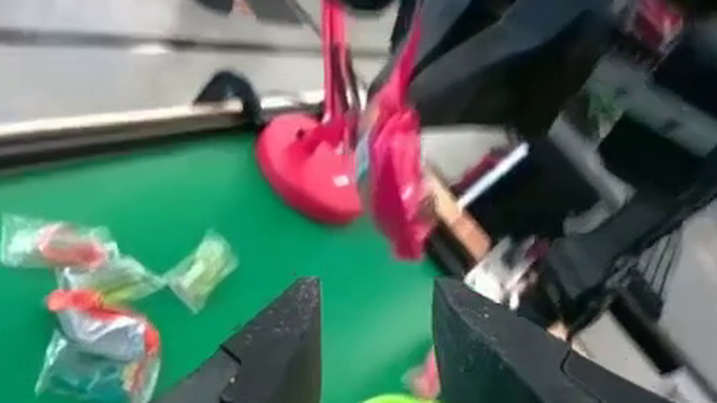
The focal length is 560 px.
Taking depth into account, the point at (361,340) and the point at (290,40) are 267.2 cm apart.
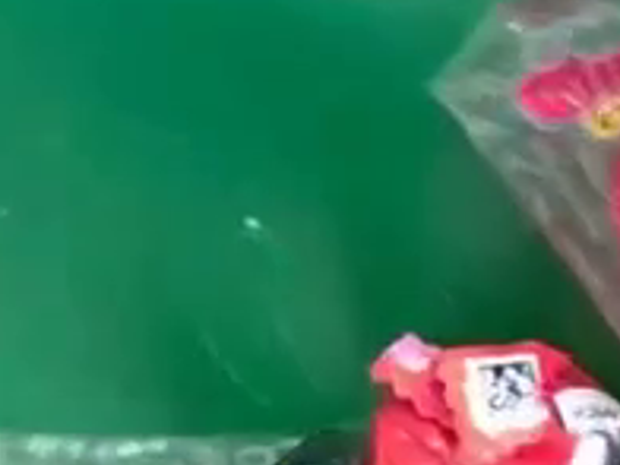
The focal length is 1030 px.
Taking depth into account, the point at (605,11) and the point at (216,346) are 5.7 cm apart.
